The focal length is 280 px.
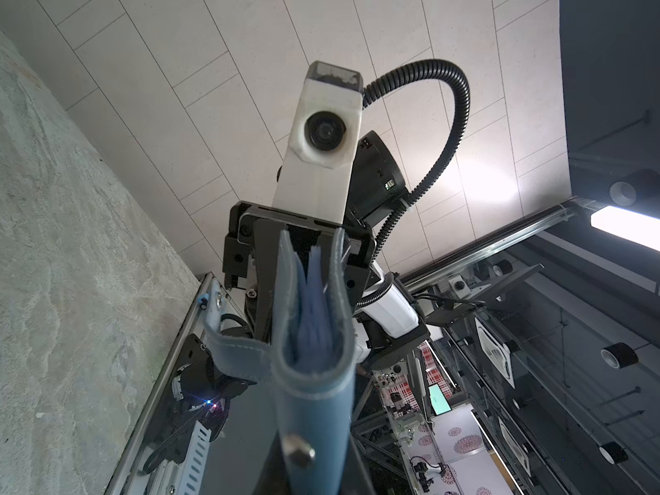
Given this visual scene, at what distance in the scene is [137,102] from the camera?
548 mm

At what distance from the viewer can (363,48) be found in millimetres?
585

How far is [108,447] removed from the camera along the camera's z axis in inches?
11.59

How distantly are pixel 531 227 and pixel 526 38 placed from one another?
41.1 centimetres

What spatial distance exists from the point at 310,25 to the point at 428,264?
61.3cm

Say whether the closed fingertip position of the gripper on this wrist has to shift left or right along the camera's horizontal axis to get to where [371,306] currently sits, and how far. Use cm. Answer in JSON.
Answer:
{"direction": "right", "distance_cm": 6.3}

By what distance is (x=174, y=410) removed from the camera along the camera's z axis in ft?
1.273

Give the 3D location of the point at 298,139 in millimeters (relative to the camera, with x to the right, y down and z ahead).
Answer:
(-17, -52, 146)

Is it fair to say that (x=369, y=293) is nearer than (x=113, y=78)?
Yes

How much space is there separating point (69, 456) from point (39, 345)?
11.6cm

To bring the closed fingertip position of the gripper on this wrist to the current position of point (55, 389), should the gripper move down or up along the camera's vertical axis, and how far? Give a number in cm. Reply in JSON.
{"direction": "down", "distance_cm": 8.8}

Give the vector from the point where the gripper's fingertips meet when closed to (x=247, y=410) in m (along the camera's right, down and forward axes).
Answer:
(-0.176, 0.281, 0.491)

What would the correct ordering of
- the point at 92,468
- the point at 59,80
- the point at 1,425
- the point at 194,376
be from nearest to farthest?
the point at 1,425 < the point at 92,468 < the point at 194,376 < the point at 59,80

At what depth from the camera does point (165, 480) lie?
13.08 inches

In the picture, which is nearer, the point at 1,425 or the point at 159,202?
the point at 1,425

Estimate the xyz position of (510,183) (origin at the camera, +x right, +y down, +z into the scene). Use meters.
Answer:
(0.464, -0.151, 0.760)

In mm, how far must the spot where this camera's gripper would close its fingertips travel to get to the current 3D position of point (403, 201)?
215

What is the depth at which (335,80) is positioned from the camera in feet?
0.493

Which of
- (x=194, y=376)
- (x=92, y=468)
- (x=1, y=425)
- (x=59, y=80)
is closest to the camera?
(x=1, y=425)

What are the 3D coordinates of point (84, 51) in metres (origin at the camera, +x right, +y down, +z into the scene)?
(-0.458, -0.342, 0.503)

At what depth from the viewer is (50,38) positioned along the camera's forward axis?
19.16 inches

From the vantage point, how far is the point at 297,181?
0.588ft

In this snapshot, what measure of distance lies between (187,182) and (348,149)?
0.586m

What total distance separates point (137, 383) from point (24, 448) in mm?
142

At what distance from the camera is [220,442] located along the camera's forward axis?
0.459 metres

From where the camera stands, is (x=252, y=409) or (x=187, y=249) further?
(x=187, y=249)

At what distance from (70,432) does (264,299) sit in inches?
12.69
